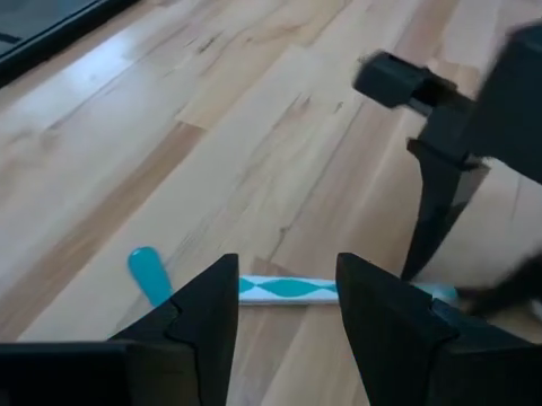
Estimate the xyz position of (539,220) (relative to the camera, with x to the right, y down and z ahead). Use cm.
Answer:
(16.6, 1.1, 23.2)

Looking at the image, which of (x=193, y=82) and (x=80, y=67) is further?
(x=80, y=67)

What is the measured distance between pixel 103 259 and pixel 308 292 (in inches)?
5.04

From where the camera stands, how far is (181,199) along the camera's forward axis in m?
0.252

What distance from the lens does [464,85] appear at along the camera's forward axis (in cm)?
32.2

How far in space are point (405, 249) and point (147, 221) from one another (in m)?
0.165

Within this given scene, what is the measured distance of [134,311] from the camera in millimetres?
201

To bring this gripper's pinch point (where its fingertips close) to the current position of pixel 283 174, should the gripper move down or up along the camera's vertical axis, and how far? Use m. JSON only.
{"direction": "up", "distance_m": 0.041}

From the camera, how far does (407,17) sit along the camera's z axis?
0.403 meters

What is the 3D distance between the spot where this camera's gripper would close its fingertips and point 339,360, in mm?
98

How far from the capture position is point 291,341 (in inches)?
7.46

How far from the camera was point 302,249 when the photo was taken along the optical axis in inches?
8.83

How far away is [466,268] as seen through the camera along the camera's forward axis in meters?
0.213

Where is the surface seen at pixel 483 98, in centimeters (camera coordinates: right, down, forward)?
(6.5, -3.2, 11.5)

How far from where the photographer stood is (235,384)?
0.581 ft

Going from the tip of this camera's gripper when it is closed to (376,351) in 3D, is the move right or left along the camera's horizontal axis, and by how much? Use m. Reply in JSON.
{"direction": "right", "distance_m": 0.018}

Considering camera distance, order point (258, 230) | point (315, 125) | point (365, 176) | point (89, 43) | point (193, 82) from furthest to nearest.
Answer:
point (89, 43) → point (193, 82) → point (315, 125) → point (365, 176) → point (258, 230)

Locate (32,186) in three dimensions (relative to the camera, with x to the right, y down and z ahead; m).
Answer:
(-0.179, -0.012, 0.265)

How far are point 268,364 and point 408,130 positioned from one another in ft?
0.672

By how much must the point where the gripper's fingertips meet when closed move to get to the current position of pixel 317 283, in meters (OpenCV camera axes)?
(0.021, 0.026, 0.098)

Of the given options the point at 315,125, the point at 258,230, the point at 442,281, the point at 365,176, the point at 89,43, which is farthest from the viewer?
the point at 89,43

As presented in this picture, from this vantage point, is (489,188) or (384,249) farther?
(489,188)

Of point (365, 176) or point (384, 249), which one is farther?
point (365, 176)

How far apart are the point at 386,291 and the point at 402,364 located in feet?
0.050

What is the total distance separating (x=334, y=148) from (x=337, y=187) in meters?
0.040

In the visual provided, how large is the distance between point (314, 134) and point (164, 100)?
140 mm

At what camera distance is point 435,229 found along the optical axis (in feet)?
0.617
